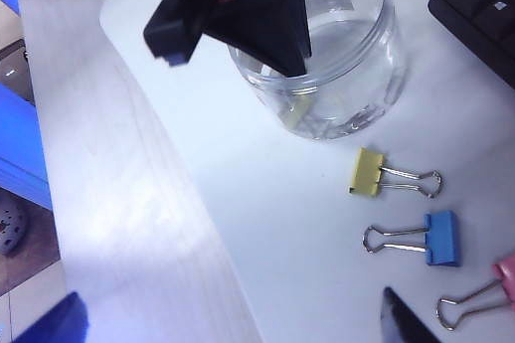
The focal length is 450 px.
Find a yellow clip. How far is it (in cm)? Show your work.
Pixel: (368, 170)
Opposite edges: (355, 170), (439, 190)
Size in the image = √((439 - 355)² + (190 - 170)²) = 86 px
True size ≈ 4.6 cm
Distance = focal length · true size / size in the image = 450 · 4.6 / 86 = 24.1 cm
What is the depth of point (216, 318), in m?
0.313
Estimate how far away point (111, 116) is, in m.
0.451
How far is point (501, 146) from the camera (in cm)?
24.6
